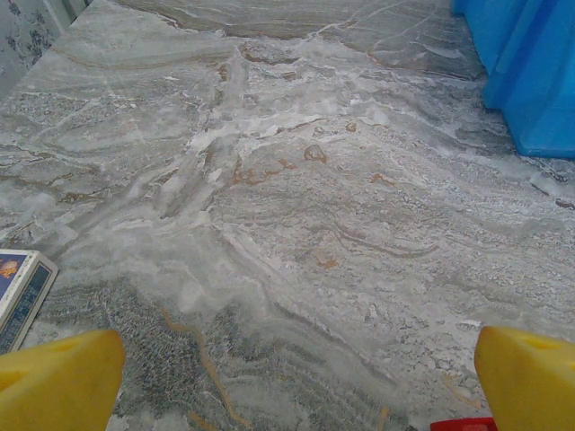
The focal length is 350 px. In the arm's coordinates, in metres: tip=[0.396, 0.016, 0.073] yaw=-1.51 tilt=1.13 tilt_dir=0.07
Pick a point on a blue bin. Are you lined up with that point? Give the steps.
Blue bin: at (527, 56)
Spot straight below the gripper: (299, 396)
Gap right in the picture: about 0.124 m
Gap up in the picture: about 0.154 m
Picture right, in the arm's axes = (cos(yaw), sin(yaw)) = (cos(-1.51), sin(-1.51)) = (0.061, -0.998)
Picture up, in the arm's axes = (-sin(yaw), cos(yaw)) = (0.998, 0.061)
Move = gap right * picture right + gap up * picture up = 0.124 * (0.061, -0.998) + 0.154 * (0.998, 0.061) = (0.161, -0.114) m
Target = tip + move = (0.396, 0.016) + (0.161, -0.114) = (0.557, -0.098) m
Length of the move = sqrt(0.161^2 + (-0.114)^2) = 0.197 m
Lined up (within 0.02 m)? 0.197 >= 0.02, so no
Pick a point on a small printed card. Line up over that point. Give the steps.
Small printed card: at (27, 273)
Spot straight below the gripper: (299, 396)
Gap right in the picture: about -0.120 m
Gap up in the picture: about 0.044 m
Picture right, in the arm's axes = (cos(yaw), sin(yaw)) = (cos(-1.51), sin(-1.51)) = (0.061, -0.998)
Picture up, in the arm's axes = (-sin(yaw), cos(yaw)) = (0.998, 0.061)
Move = gap right * picture right + gap up * picture up = -0.120 * (0.061, -0.998) + 0.044 * (0.998, 0.061) = (0.037, 0.122) m
Target = tip + move = (0.396, 0.016) + (0.037, 0.122) = (0.433, 0.138) m
Length of the move = sqrt(0.037^2 + 0.122^2) = 0.127 m
Lined up to begin with (within 0.02 m)? 0.127 >= 0.02, so no
